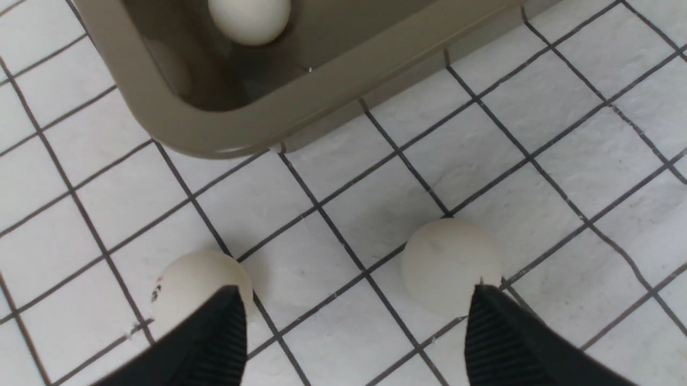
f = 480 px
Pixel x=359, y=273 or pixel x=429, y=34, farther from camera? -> pixel x=359, y=273
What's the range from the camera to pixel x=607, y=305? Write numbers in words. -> twenty-one centimetres
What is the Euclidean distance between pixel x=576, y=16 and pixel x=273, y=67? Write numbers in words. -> sixteen centimetres
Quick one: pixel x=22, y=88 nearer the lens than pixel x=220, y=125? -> no
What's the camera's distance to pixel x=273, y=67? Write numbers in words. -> twenty-five centimetres
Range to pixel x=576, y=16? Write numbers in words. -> twenty-five centimetres
